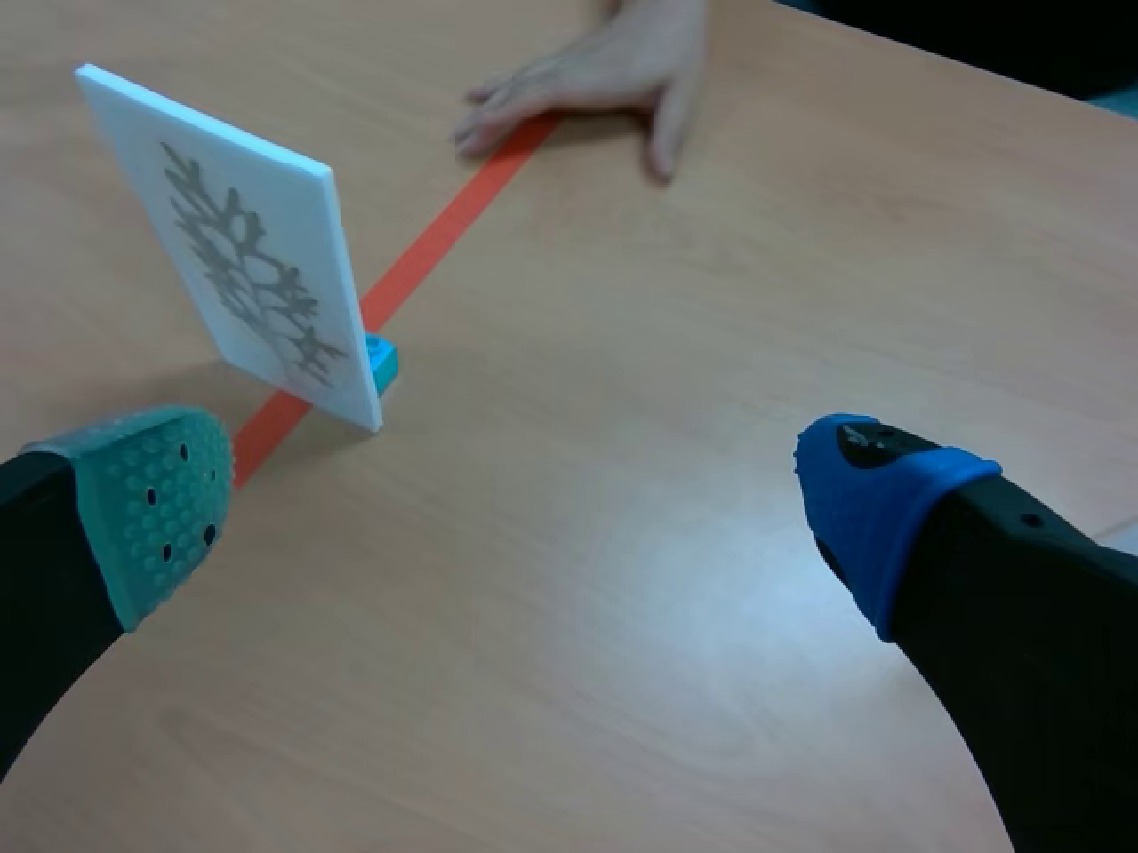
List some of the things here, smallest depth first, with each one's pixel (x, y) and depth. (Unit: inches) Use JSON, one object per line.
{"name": "blue plastic block", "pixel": [383, 358], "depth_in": 13.0}
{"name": "red tape strip", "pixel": [281, 414], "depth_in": 13.0}

